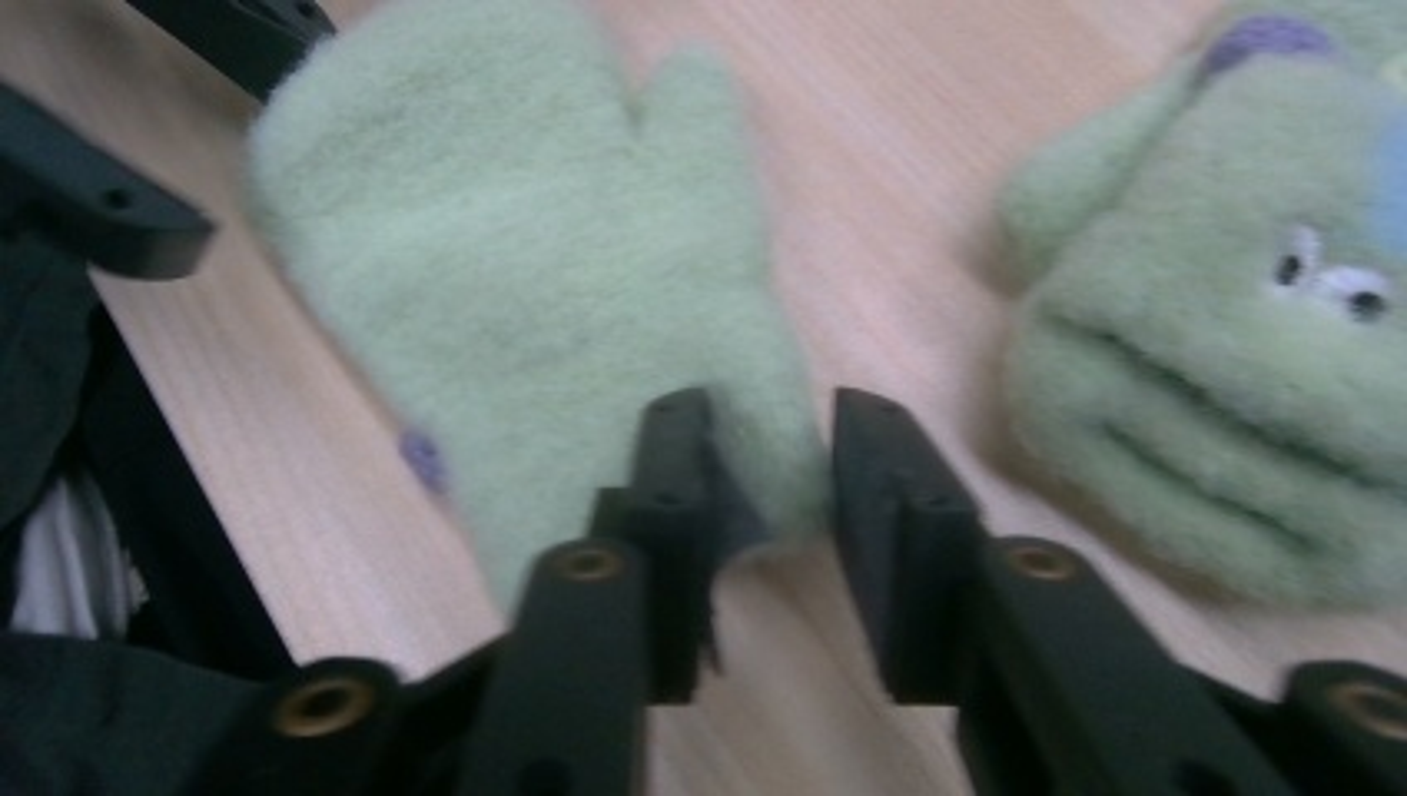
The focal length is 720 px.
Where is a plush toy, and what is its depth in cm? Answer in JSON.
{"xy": [1202, 217], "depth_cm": 9.8}
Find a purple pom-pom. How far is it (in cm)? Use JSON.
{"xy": [1269, 34], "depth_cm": 11.0}
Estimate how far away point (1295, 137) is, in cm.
9.9
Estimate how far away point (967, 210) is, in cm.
13.4
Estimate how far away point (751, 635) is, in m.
0.12
